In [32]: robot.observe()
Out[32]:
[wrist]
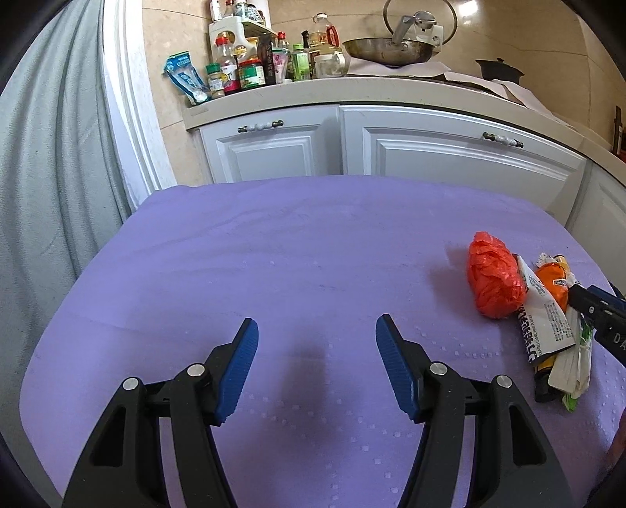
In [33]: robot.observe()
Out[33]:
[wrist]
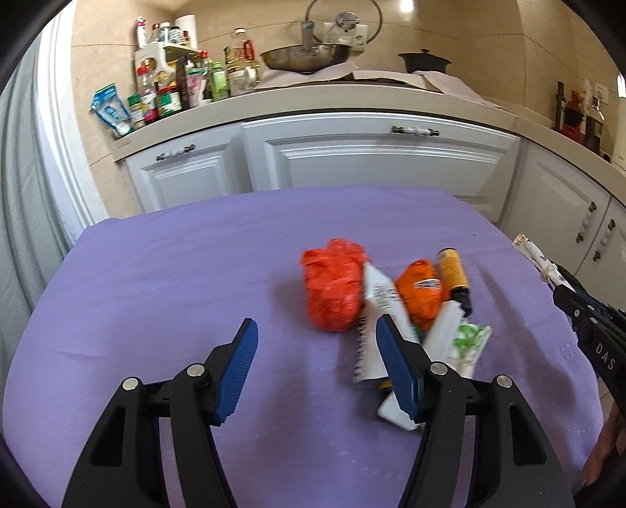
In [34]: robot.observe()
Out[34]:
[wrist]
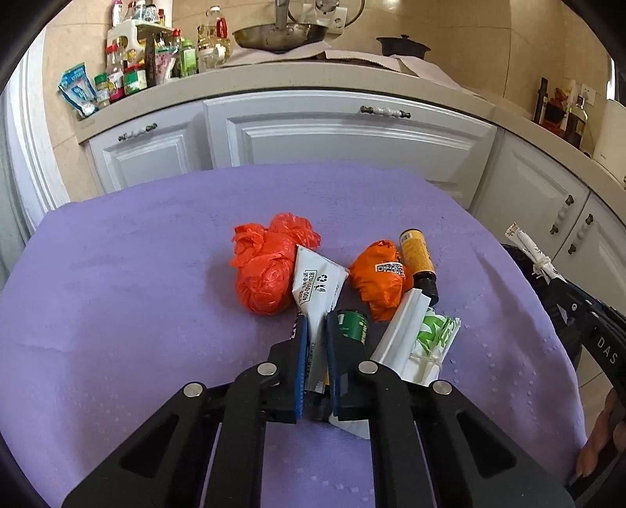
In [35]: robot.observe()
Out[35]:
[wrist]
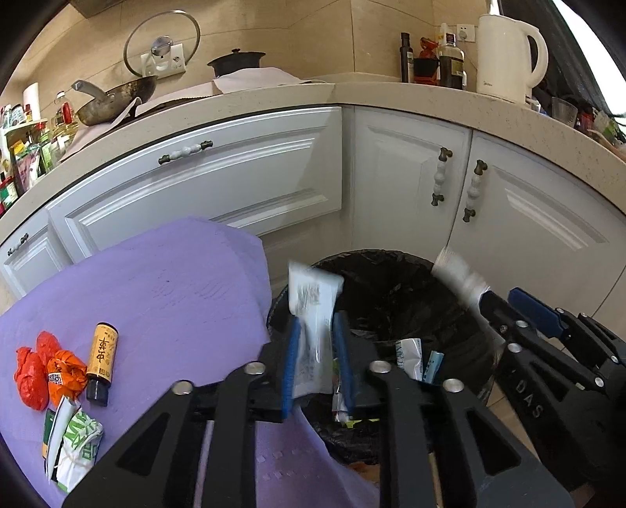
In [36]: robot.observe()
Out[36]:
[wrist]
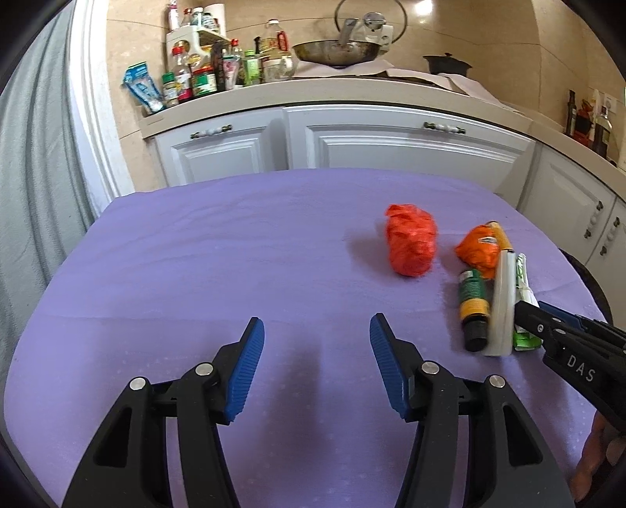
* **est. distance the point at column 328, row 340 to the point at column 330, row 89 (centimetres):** 53.9
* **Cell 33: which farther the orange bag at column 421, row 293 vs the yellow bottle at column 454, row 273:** yellow bottle
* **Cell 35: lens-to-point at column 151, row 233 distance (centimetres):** 28.1
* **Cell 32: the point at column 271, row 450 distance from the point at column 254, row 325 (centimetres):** 7.5
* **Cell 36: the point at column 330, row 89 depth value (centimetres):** 44.6
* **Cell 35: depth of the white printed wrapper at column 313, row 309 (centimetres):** 12.2
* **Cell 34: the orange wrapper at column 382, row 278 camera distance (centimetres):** 14.4
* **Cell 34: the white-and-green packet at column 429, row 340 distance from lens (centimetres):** 12.1
